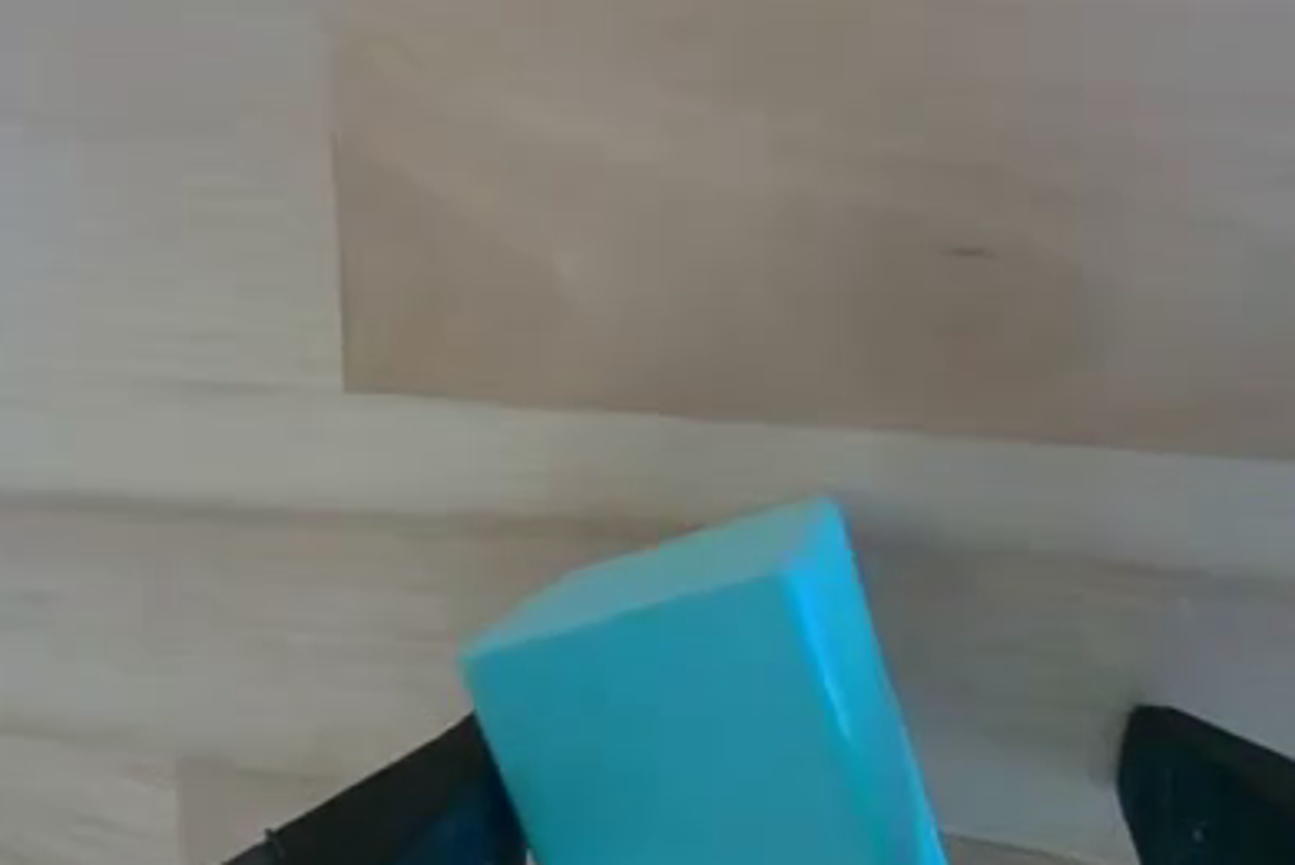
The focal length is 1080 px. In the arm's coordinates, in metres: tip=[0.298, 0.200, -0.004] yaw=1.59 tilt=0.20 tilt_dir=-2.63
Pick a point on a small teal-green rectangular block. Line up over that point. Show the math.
Small teal-green rectangular block: pixel (730, 853)
Spot straight below the gripper: (821, 768)
Gap right in the image ~ -0.008 m
Gap up in the image ~ 0.000 m
Image right, in the arm's axes = (cos(yaw), sin(yaw)) = (cos(1.59), sin(1.59)) = (-0.019, 1.000)
Image up, in the arm's axes = (-sin(yaw), cos(yaw)) = (-1.000, -0.019)
Move = gap right * image right + gap up * image up = -0.008 * (-0.019, 1.000) + 0.000 * (-1.000, -0.019) = (0.000, -0.008) m
Goal = tip + move = (0.298, 0.200) + (0.000, -0.008) = (0.298, 0.192) m
Distance to move = sqrt(0.000**2 + (-0.008)**2) = 0.008 m
Lined up to begin with (within 0.02 m)? 0.008 < 0.02, so yes
